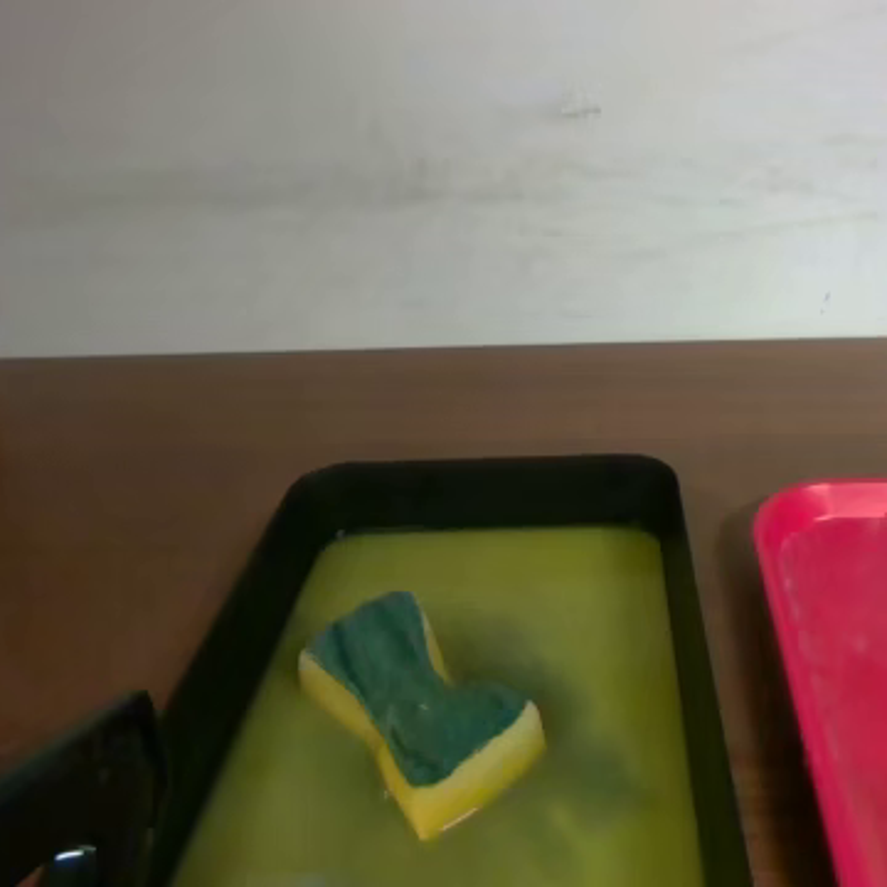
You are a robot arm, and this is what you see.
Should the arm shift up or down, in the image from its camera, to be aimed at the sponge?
down

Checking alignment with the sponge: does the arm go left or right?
left

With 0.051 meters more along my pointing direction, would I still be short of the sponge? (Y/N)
Y

